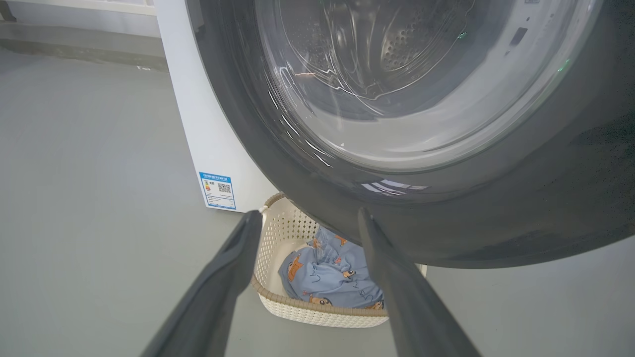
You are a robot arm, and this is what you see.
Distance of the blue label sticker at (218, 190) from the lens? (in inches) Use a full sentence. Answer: In this image, the depth of the blue label sticker at (218, 190) is roughly 20.4 in.
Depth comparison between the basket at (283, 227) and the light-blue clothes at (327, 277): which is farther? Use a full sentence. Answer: Of the pair the basket at (283, 227) and the light-blue clothes at (327, 277), the one farther out is the basket.
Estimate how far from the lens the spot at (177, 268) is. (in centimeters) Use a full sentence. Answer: The camera sees the spot at (177, 268) at a depth of 46.7 cm.
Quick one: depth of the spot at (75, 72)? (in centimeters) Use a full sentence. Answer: From where the picture was taken, the spot at (75, 72) is about 96.3 cm away.
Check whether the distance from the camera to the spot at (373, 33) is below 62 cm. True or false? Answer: True.
